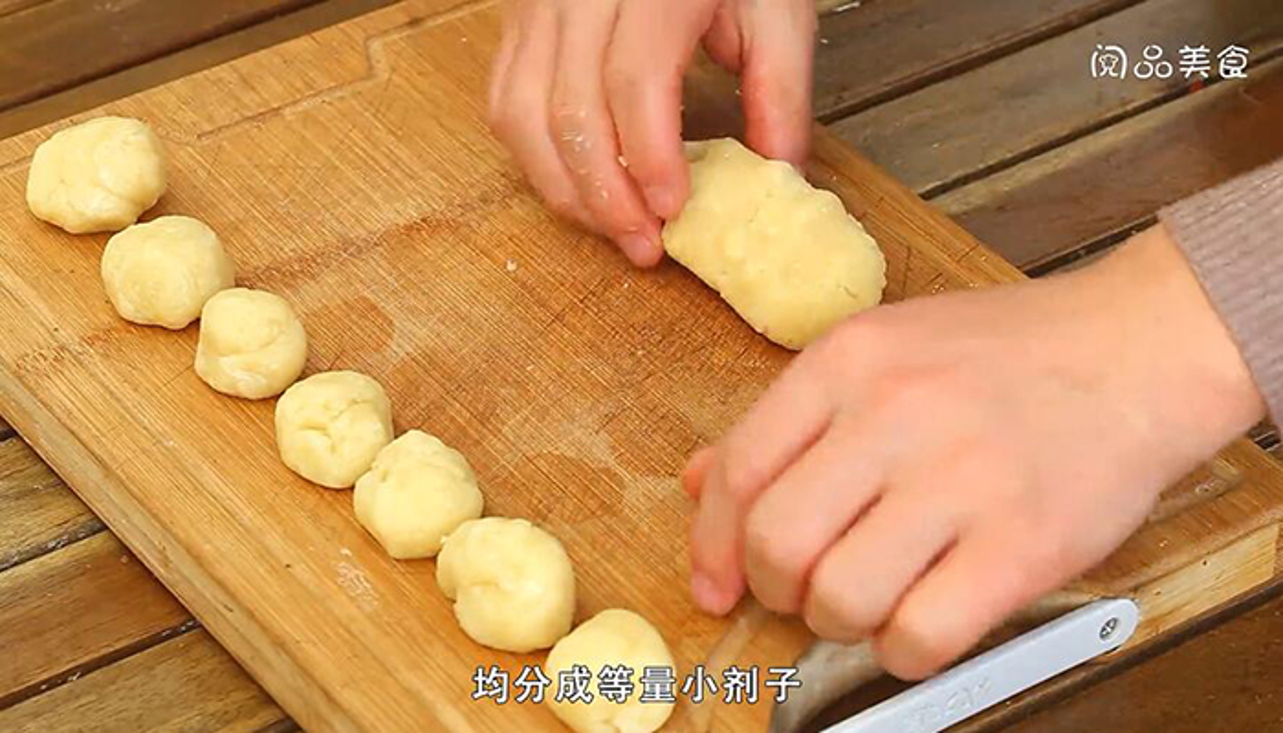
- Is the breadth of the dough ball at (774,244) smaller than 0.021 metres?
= no
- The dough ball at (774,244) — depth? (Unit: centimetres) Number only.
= 91.0
